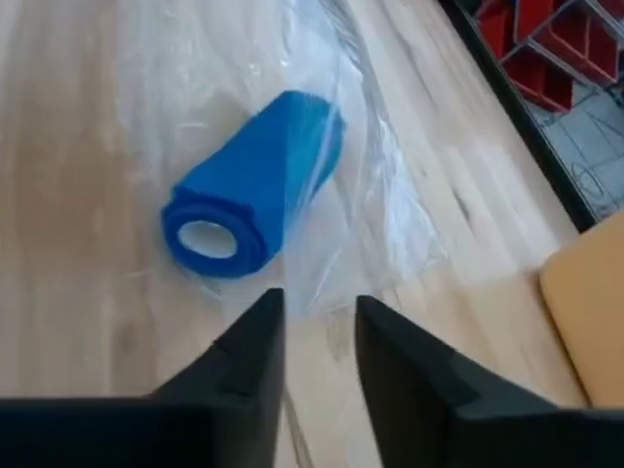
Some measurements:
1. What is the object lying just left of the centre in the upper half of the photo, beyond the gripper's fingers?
It is a blue roll inside a clear bag.
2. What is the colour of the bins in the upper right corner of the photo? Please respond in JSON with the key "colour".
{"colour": "red"}
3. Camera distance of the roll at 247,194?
14.7cm
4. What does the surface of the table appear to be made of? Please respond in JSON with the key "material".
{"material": "wood"}
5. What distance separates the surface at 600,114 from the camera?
351.3cm
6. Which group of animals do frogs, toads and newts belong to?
Amphibians
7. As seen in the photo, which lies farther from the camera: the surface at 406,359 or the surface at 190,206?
The surface at 190,206
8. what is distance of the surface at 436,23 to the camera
59.4cm
